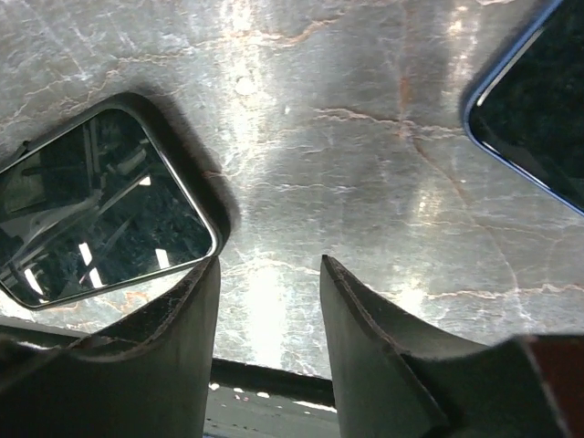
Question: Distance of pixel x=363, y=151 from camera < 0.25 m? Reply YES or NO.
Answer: YES.

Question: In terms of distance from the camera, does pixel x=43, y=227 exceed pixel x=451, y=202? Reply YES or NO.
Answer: YES.

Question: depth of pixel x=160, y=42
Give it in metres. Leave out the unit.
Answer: 0.136

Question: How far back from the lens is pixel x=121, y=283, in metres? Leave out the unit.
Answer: 0.188

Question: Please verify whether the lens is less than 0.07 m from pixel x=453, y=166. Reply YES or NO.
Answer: NO.

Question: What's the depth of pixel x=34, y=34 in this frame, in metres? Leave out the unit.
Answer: 0.144

